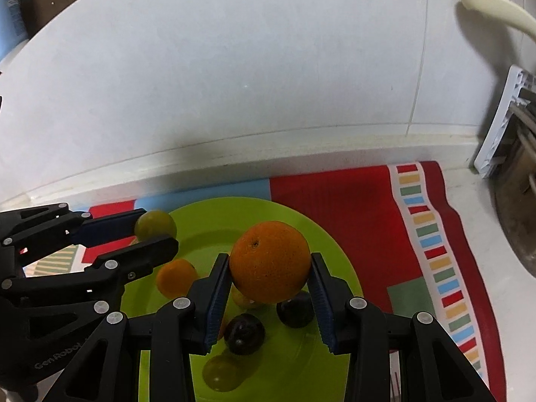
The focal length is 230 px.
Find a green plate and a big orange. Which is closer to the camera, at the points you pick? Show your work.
Green plate: at (334, 261), depth ≈ 16.7 cm
Big orange: at (270, 261), depth ≈ 9.8 cm
Depths: 9.8 < 16.7
Answer: big orange
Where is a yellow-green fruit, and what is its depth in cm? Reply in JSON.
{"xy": [221, 373], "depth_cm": 11.2}
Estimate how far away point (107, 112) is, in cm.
17.5
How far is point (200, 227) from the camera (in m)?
0.208
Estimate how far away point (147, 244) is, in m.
0.117
